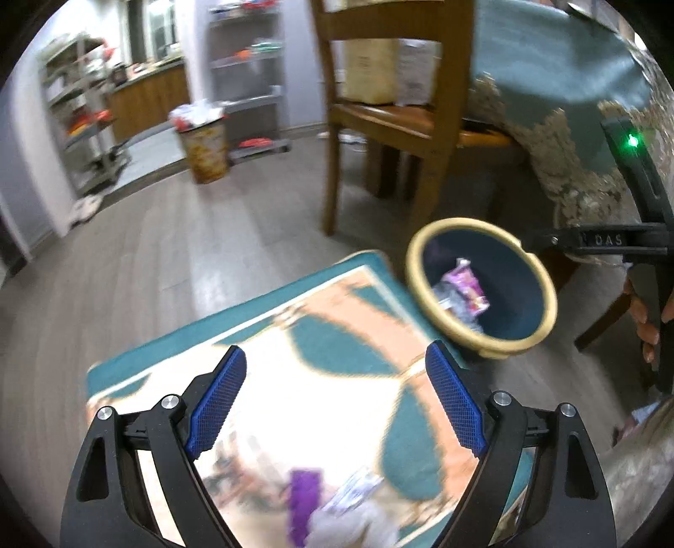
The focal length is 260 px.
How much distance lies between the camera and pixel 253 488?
0.191 meters

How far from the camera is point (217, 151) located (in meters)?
0.987

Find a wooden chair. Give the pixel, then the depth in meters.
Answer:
[379, 113], 0.413 meters

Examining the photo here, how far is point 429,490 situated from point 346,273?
302 mm

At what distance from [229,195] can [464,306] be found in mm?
949

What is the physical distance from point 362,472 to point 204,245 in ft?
2.609

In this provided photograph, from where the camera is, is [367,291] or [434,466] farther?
[367,291]

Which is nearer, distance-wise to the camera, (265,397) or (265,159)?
(265,397)

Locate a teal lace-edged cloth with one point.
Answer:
[560,80]

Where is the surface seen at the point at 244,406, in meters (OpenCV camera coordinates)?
(-0.105, 0.144, 0.253)

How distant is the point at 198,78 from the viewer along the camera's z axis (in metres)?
0.860

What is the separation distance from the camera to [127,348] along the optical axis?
0.512m

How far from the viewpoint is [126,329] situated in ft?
1.801

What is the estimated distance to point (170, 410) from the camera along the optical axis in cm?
6.3

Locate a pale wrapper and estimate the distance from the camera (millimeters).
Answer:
(353, 491), 194 millimeters

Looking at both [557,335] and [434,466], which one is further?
[557,335]

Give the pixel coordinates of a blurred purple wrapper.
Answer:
[303, 502]

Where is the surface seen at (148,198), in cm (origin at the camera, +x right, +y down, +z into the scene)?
(-97.0, -40.9, 102.5)

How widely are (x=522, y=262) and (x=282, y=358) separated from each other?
16.89 inches

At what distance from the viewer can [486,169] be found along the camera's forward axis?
0.413 metres

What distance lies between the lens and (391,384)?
27.3 centimetres
